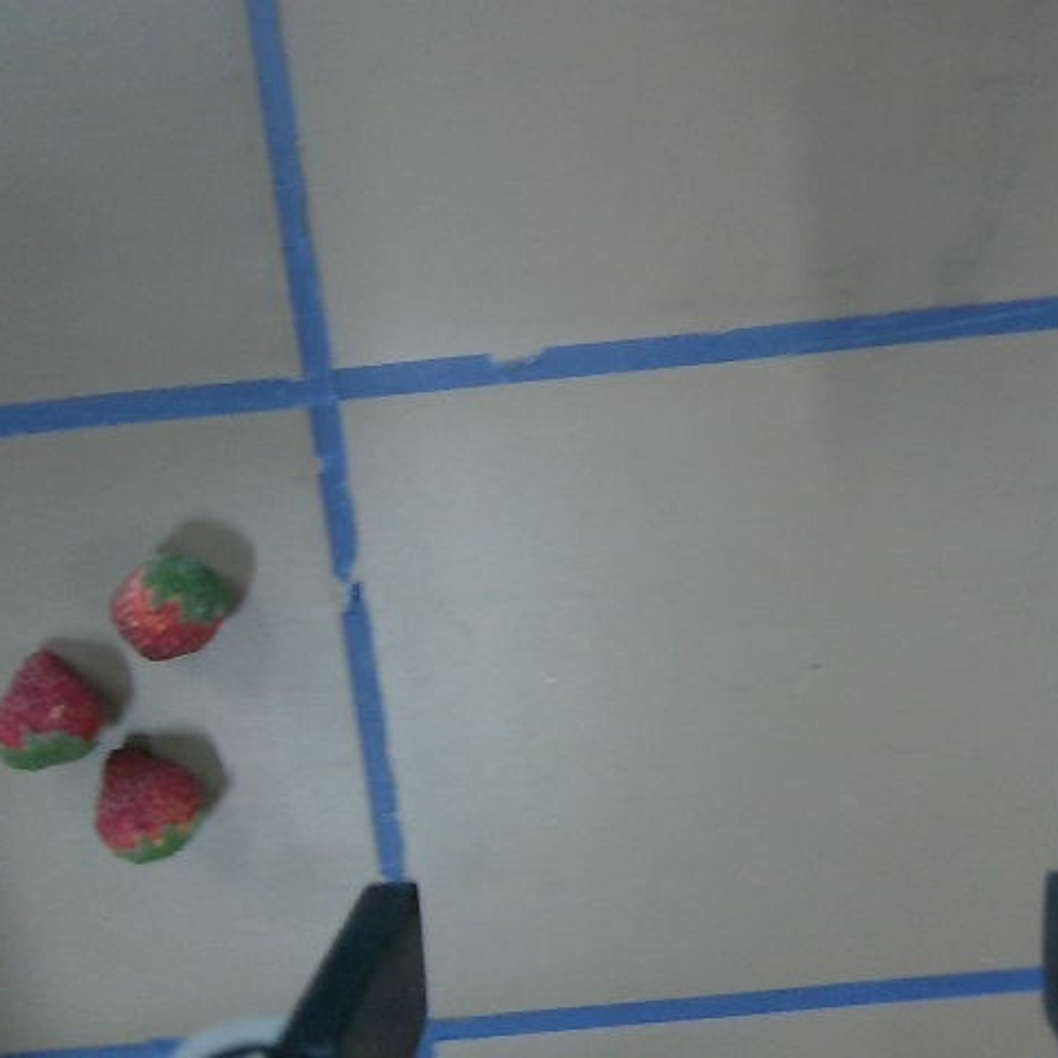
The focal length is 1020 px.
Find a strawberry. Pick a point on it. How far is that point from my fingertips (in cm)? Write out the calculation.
Where the fingertips would meet: pixel (726, 901), depth ≈ 16.0 cm
Strawberry: pixel (45, 721), depth ≈ 31.9 cm
Forward = object depth − fingertip depth = 31.9 − 16.0 = 15.9 cm
Right of the fingertips ≈ -20.1 cm
Down from the fingertips ≈ 0.1 cm
Distance = √(forward² + right² + down²) = √(15.9² + (-20.1)² + 0.1²) = 25.6 cm
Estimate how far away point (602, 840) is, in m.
0.357
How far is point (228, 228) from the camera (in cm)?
30.8
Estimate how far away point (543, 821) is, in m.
0.355
